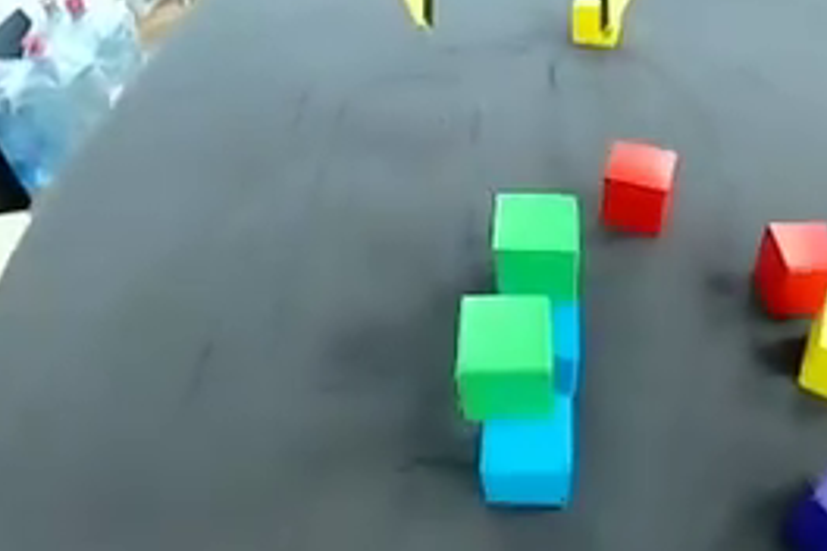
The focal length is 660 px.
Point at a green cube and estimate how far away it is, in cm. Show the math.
Location: (505, 367)
Edge pixels: (504, 295), (504, 417)
Size in pixels = 417 - 295 = 122 px
Actual size ≈ 4.0 cm
Depth = focal length * actual size / size in pixels = 660 * 4.0 / 122 = 21.6 cm
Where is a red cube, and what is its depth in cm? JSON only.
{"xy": [637, 195], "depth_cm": 28.8}
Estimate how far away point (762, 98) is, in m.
0.361
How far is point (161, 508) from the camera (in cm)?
25.2
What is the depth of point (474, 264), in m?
0.305
